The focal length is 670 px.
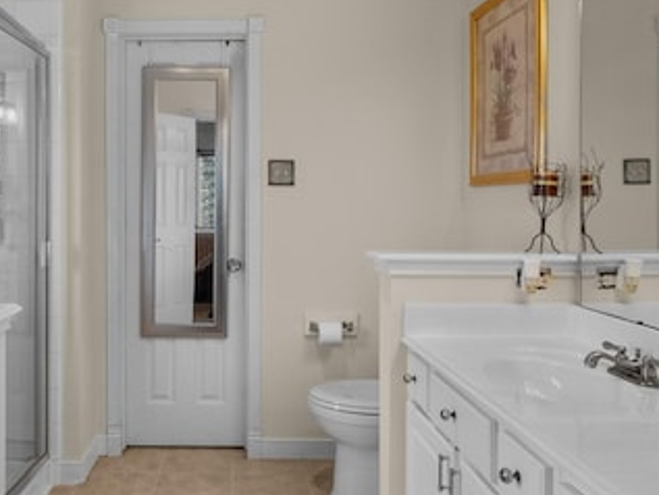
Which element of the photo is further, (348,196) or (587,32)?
(348,196)

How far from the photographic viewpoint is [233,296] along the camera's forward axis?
346cm

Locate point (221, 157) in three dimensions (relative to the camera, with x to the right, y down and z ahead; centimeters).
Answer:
(-57, -47, 343)

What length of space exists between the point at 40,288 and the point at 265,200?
3.86 ft

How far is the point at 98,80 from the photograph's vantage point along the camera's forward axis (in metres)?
3.16

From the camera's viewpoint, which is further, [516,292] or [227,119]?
[227,119]

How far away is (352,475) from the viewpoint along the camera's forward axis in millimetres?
2847

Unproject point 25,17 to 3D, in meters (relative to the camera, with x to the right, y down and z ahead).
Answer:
(-1.39, -1.06, 2.87)

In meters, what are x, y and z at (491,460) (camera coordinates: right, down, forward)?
(0.35, 0.48, 1.60)

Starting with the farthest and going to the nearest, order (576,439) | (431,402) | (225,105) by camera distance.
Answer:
(225,105) > (431,402) > (576,439)

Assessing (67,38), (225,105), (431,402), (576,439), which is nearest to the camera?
(576,439)

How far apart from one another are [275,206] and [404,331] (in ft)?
4.38

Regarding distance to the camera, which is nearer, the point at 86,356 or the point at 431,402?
the point at 431,402

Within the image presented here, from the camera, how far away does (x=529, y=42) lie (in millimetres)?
2690

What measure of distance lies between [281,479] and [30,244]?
1573 mm

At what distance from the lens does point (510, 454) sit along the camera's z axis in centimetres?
150

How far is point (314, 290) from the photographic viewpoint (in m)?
3.43

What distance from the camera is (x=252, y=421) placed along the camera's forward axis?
3385mm

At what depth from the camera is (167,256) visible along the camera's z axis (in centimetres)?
341

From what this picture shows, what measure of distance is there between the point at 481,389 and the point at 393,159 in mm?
1994

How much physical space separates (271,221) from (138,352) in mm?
988

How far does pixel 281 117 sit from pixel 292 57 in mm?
310

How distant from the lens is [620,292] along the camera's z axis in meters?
2.10
